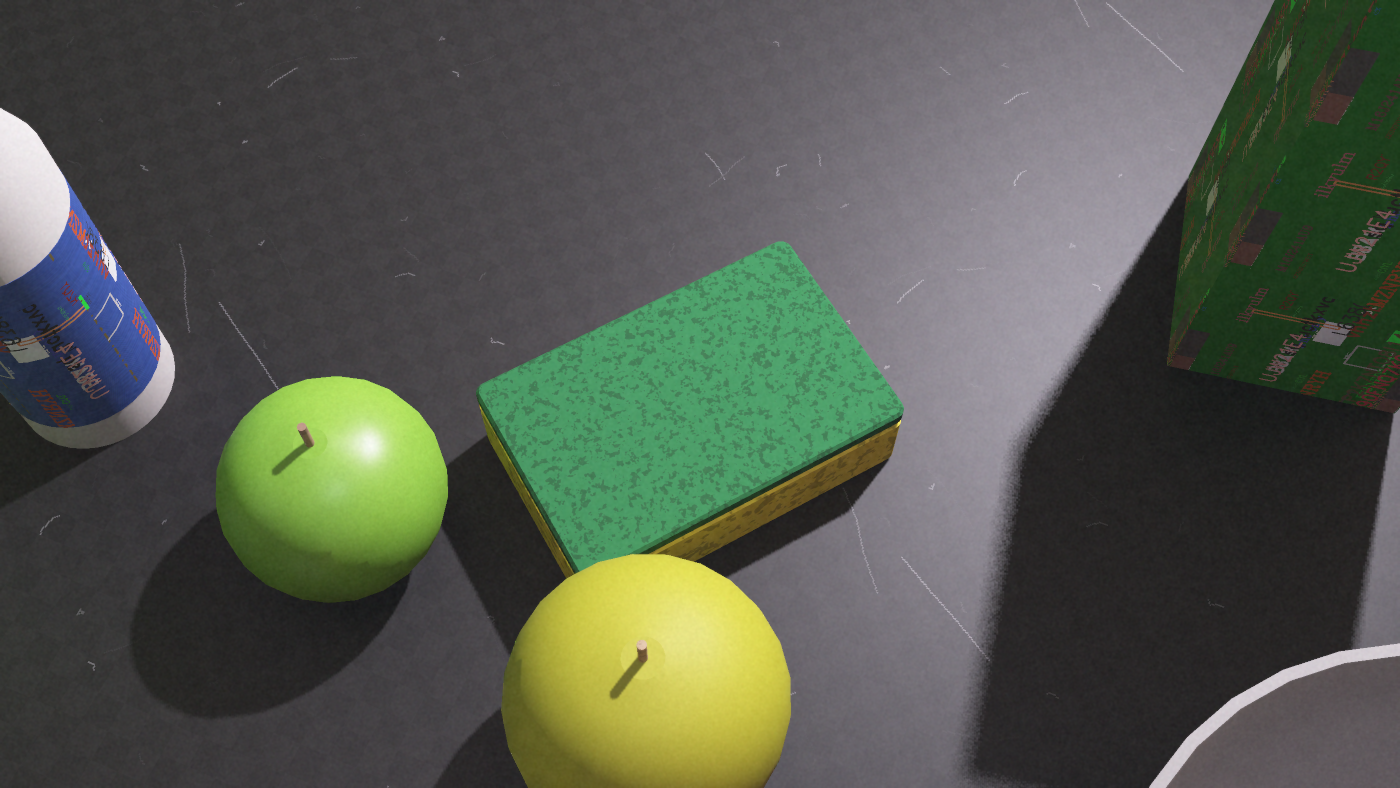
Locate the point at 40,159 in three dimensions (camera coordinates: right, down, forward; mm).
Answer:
(-172, -61, 392)

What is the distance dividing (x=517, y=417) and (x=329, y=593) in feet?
0.243

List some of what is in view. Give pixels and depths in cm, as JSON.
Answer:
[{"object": "sponge", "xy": [691, 416], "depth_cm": 44.6}]

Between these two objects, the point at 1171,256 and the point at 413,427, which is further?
the point at 1171,256

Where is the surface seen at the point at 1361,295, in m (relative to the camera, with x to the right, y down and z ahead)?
(0.191, -0.028, 0.433)

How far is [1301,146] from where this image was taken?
386mm

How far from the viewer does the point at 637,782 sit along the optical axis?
367mm

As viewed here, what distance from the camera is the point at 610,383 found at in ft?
1.479

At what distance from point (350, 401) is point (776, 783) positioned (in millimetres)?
162

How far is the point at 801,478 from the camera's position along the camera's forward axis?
1.463 feet

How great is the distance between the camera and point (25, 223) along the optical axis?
0.386 m

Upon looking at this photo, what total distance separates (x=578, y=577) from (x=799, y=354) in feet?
0.346

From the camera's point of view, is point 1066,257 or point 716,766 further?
point 1066,257

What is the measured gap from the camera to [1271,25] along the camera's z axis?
444mm

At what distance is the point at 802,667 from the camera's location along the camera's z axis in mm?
443

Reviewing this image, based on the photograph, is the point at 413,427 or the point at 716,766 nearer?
the point at 716,766

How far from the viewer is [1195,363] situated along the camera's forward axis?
48.5 centimetres

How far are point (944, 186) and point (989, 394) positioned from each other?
8.2 centimetres
